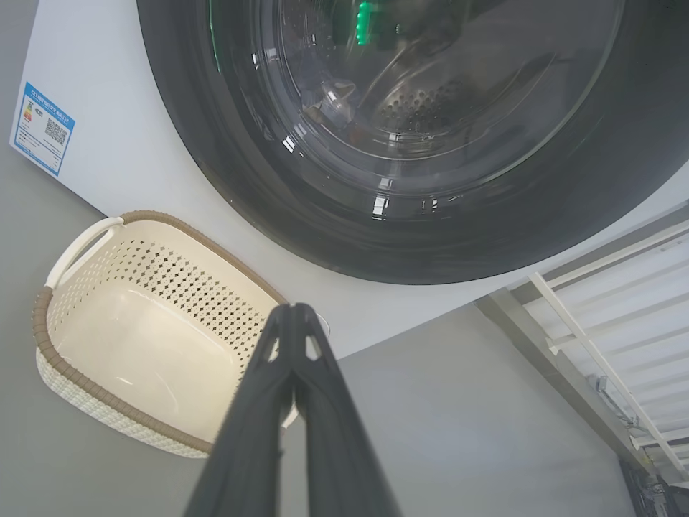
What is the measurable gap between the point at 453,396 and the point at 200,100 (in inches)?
36.26

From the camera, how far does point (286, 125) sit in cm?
34.4

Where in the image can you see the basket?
(80, 374)

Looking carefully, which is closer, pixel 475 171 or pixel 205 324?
pixel 475 171

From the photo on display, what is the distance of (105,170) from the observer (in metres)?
0.405

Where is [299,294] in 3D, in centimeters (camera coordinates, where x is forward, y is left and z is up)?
(50.6, 6.5, -5.4)

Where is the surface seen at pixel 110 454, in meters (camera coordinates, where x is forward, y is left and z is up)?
(0.348, 0.251, -0.214)

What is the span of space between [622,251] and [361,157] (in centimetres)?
140.9

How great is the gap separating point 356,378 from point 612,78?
59.3cm

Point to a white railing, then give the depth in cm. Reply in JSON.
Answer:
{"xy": [633, 287], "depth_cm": 145.7}

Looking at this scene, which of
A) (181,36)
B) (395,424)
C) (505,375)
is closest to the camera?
(181,36)

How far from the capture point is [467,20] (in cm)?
29.6

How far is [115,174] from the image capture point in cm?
40.8

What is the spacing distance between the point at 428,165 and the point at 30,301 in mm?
473

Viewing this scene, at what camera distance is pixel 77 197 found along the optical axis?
45.6 centimetres

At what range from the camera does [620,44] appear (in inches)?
10.51

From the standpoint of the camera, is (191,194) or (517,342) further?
(517,342)

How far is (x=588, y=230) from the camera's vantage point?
0.335m

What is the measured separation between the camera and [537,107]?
1.040 feet
